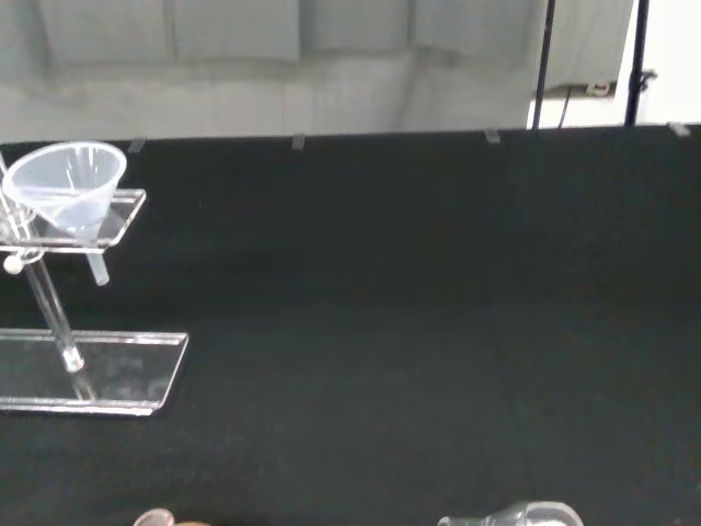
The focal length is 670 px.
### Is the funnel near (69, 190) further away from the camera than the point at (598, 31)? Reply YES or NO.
NO

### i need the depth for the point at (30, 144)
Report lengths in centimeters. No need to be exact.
Depth: 103 cm.

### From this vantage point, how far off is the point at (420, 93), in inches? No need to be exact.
Estimated at 55 in.

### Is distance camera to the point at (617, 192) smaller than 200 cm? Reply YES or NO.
YES

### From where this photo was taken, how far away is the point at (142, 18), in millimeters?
The depth is 1241 mm.

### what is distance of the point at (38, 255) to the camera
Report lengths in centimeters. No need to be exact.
I'd say 55 cm.

